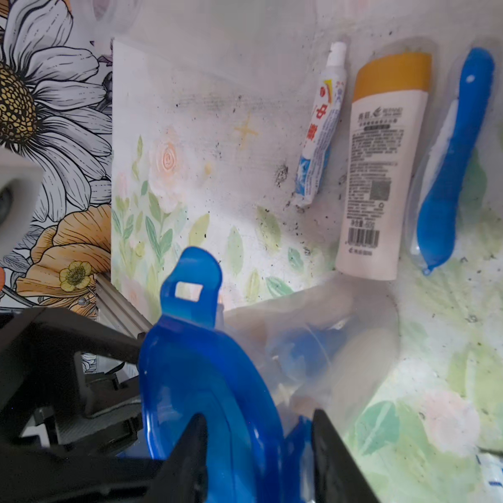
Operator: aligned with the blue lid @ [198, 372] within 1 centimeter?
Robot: no
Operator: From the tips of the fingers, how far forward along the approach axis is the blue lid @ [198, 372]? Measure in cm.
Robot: 0.8 centimeters
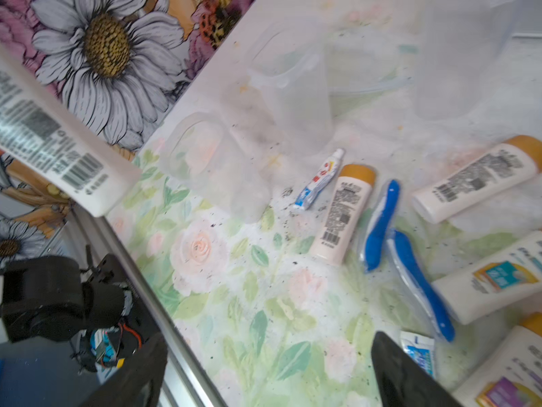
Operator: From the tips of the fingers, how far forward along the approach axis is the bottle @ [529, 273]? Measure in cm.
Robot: 9.0 centimeters
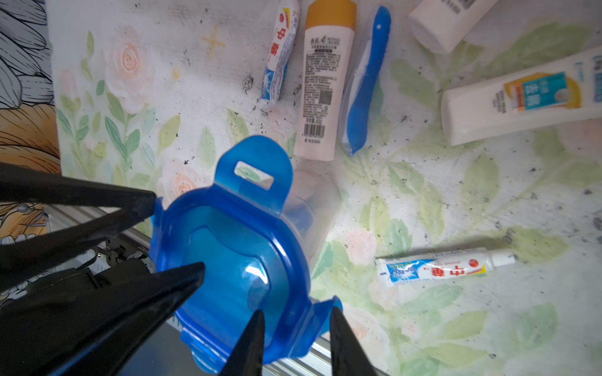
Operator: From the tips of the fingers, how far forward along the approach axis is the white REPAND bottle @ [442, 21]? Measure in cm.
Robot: 11.5 centimeters
